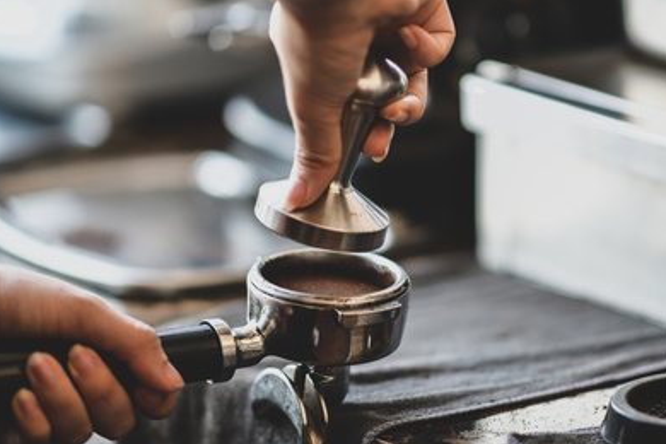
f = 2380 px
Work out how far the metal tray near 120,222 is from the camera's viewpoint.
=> Approximately 175 centimetres.
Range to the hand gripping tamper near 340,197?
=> That's 121 centimetres.
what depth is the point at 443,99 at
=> 177 centimetres from the camera.
